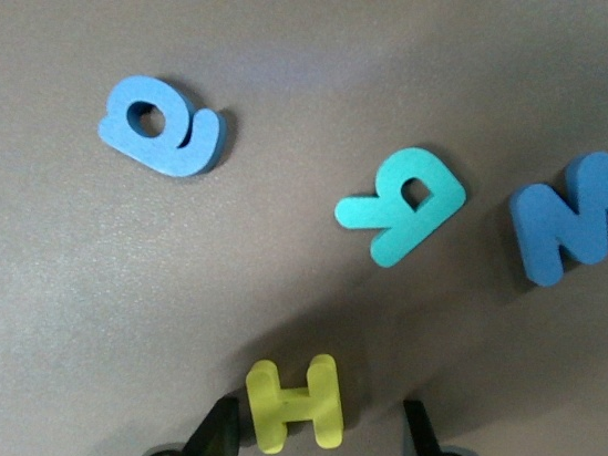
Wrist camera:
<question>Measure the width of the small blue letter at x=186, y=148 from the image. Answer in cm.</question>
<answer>2.2 centimetres.</answer>
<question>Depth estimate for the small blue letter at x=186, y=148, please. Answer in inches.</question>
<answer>4.8 inches.</answer>
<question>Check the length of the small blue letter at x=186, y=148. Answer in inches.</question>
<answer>1.3 inches.</answer>
